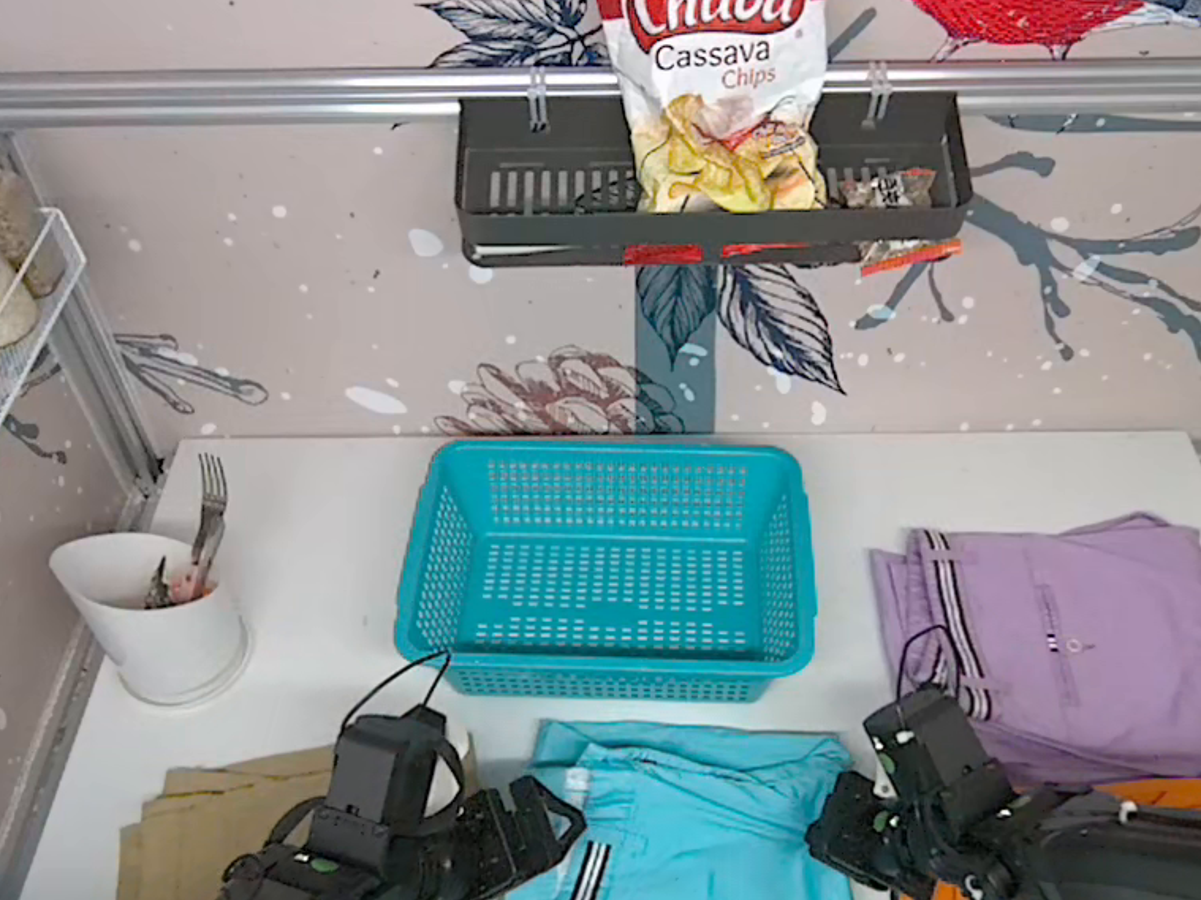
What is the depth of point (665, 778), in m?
0.927
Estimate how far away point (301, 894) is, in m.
0.632
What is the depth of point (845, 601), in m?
1.107
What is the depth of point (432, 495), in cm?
107.0
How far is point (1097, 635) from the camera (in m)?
1.060
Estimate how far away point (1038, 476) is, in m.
1.217
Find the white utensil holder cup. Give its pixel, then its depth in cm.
(108, 579), 101.7 cm
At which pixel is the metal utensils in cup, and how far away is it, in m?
(193, 579), 1.020 m
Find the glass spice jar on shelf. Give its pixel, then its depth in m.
(19, 236), 0.879 m
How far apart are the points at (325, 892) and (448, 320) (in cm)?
68.1
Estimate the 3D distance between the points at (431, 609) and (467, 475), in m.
0.158
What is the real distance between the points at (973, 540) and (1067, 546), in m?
0.091
